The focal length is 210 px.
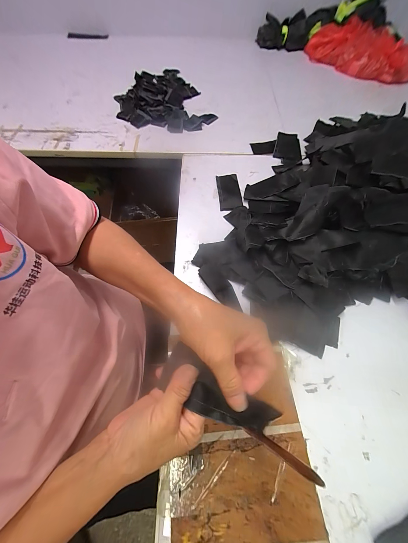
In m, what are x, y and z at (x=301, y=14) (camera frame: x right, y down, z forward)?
(0.439, -1.155, 0.947)

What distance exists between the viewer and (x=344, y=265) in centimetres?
38.6

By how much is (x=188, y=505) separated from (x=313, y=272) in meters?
0.363

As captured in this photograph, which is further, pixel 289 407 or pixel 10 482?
pixel 289 407

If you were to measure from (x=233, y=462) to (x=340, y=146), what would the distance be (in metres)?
0.698

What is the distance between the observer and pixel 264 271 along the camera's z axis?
39.0cm

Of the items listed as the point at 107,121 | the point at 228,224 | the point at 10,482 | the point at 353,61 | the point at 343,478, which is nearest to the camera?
the point at 10,482

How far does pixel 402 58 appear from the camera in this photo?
0.749 m

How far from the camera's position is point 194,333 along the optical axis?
0.596 feet

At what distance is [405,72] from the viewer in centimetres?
77.8

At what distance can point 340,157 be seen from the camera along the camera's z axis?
0.508 m

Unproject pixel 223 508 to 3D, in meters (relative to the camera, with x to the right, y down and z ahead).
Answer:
(0.024, 0.282, 0.251)

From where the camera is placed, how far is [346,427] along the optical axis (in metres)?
0.299

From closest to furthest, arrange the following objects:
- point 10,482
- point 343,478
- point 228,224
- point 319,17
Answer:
1. point 10,482
2. point 343,478
3. point 228,224
4. point 319,17

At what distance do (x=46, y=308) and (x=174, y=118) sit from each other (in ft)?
2.382

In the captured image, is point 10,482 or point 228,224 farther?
point 228,224

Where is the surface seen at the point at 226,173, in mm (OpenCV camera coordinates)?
(57, -256, 549)

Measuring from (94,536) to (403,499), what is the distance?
1056 millimetres

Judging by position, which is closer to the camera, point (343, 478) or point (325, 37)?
point (343, 478)

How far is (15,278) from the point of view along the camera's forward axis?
167mm

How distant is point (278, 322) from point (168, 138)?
0.632m

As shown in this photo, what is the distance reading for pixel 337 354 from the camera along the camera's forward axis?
0.342m

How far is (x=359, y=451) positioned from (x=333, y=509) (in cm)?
7.6
